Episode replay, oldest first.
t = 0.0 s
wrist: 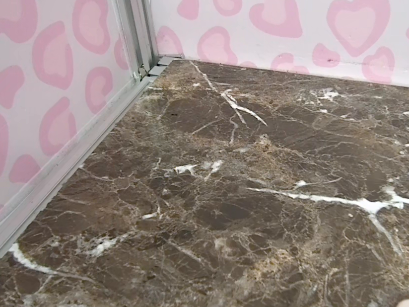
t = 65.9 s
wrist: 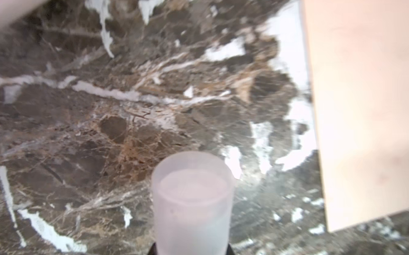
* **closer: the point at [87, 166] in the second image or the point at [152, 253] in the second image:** the point at [152, 253] in the second image
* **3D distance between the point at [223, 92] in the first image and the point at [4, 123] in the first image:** 21.7 cm
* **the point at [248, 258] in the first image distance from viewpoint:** 22.9 cm
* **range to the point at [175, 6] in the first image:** 47.2 cm
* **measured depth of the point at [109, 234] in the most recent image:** 13.6 cm
